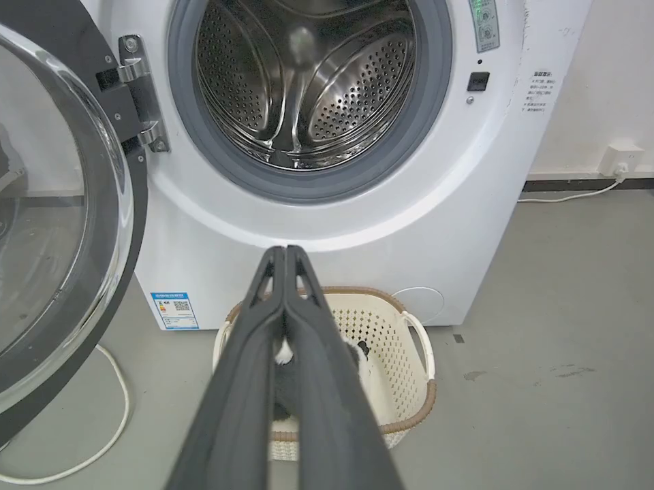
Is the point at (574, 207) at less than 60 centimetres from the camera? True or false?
False.
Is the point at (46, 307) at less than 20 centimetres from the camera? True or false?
False.
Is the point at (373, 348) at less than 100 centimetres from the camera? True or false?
True.
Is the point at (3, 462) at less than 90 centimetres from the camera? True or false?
True.
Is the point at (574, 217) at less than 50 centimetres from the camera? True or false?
False.
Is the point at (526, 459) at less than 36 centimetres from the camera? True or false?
False.
